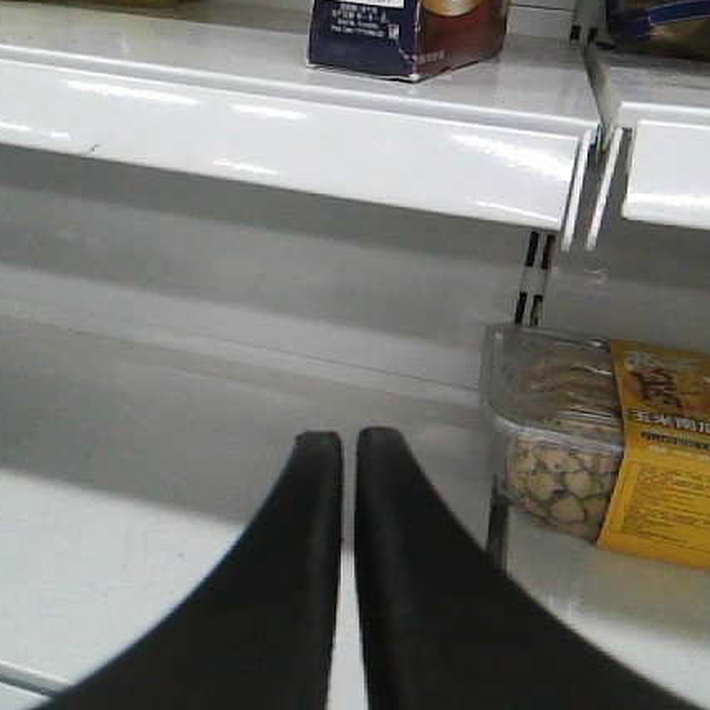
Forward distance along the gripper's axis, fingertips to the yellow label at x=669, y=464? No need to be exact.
approx. 30 cm
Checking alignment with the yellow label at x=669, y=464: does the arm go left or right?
right
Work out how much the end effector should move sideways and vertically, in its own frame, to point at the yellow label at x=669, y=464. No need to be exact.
right by 19 cm; down by 19 cm
